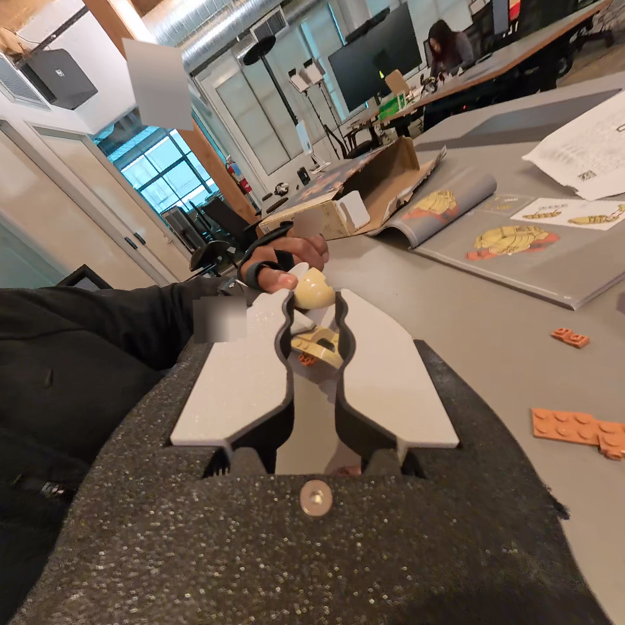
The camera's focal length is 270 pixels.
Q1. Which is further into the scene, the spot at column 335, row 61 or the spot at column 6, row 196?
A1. the spot at column 335, row 61

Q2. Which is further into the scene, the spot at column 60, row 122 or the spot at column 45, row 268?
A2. the spot at column 60, row 122

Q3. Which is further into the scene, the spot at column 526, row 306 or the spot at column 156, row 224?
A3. the spot at column 156, row 224

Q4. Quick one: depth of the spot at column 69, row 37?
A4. ~313 centimetres

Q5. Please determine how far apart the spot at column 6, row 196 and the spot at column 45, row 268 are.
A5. ~61 centimetres

